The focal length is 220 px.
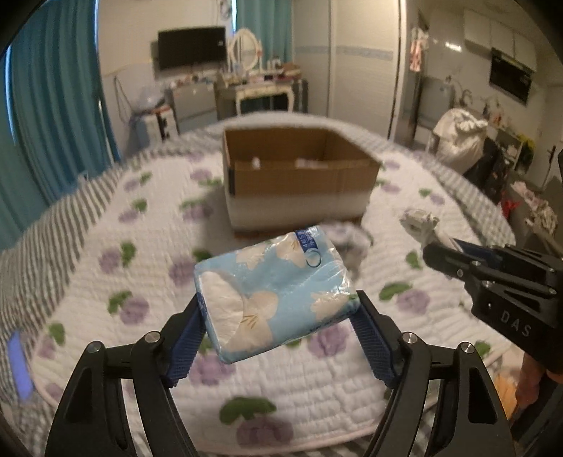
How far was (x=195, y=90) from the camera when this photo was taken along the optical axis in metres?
1.501

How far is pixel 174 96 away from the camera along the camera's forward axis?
4.549ft

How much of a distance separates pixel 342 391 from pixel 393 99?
241.9 cm

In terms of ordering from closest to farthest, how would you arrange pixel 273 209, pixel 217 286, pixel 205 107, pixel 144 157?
pixel 217 286
pixel 273 209
pixel 144 157
pixel 205 107

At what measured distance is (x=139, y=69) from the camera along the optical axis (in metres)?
1.267

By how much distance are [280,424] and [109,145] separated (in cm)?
223.5

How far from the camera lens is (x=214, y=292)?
0.094m

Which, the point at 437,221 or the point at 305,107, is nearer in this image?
the point at 437,221

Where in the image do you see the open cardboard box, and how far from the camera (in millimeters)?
(299, 167), 249 millimeters

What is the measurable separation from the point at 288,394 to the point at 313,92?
2920mm

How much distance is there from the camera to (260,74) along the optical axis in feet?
6.333

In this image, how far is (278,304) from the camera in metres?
0.094

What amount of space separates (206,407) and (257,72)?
2.634 metres

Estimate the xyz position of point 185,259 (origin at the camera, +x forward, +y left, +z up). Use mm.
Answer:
(283, 132, -43)

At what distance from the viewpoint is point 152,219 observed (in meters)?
0.325

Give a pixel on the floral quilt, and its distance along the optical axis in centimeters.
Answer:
(102, 281), 23.9 centimeters

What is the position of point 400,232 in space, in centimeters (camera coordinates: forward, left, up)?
(32.3, -19.3, -0.6)

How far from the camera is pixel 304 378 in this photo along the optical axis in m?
0.167
